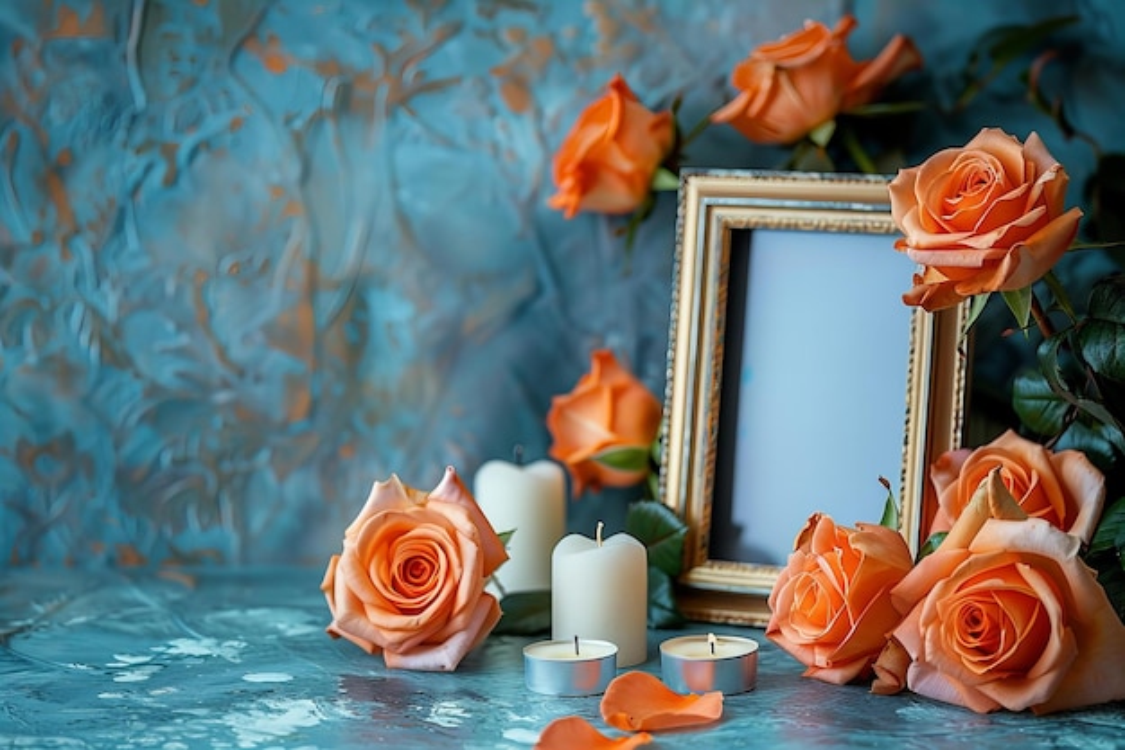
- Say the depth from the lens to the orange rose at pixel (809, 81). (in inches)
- 38.0 inches
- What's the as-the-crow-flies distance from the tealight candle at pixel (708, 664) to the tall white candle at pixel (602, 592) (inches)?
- 2.7 inches
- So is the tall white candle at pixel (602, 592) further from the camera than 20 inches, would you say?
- Yes
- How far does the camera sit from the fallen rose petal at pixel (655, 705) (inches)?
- 32.0 inches
